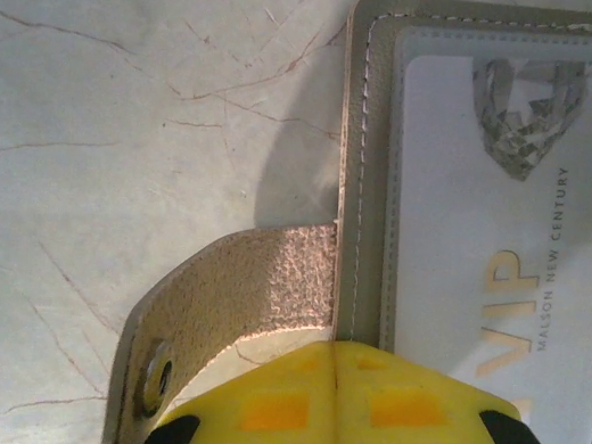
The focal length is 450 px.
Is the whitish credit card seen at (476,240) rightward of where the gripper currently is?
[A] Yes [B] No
[A] Yes
